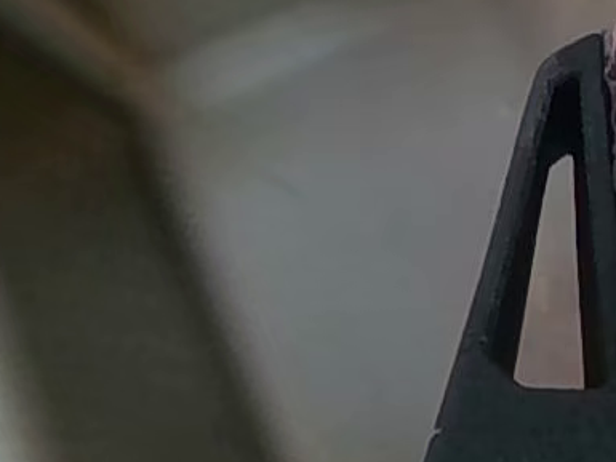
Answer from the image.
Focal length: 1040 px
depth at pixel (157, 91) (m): 0.474
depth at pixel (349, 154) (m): 0.484
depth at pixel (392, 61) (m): 0.489
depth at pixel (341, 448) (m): 0.453
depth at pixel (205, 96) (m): 0.492
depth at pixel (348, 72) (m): 0.490
